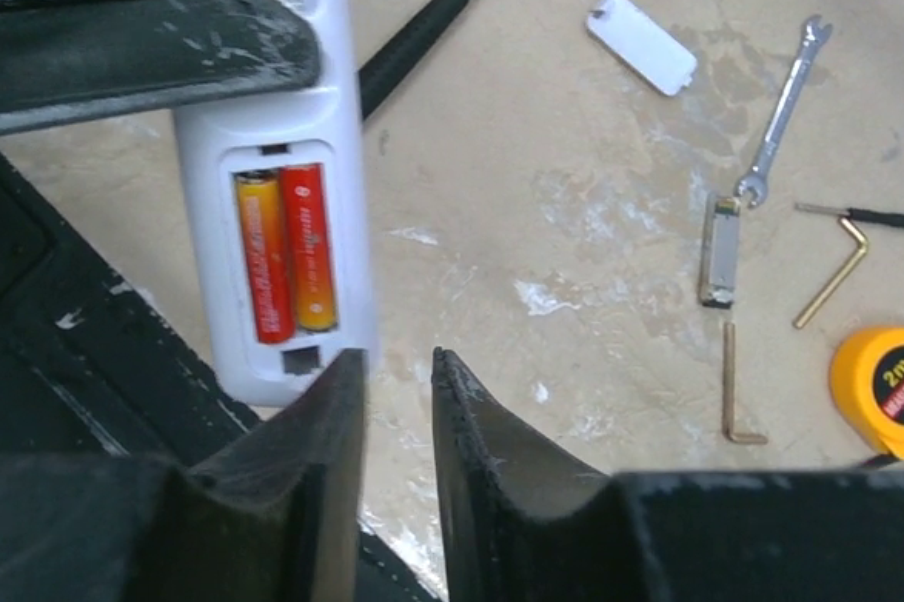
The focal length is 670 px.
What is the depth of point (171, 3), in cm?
13.3
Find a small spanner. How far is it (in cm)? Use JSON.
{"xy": [781, 107], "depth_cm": 34.9}
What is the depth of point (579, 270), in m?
0.342
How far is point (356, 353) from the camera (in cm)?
14.6
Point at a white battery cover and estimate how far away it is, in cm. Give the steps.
Location: (642, 42)
Endpoints: (596, 6), (689, 84)
Apparent size = √((689 − 596)² + (84 − 6)²) = 121 px
True size ≈ 6.3 cm
Depth = focal length × true size / apparent size = 670 × 6.3 / 121 = 34.9 cm
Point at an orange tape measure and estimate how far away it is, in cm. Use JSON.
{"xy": [901, 391], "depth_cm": 32.7}
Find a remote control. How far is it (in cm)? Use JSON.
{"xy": [274, 120], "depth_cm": 15.4}
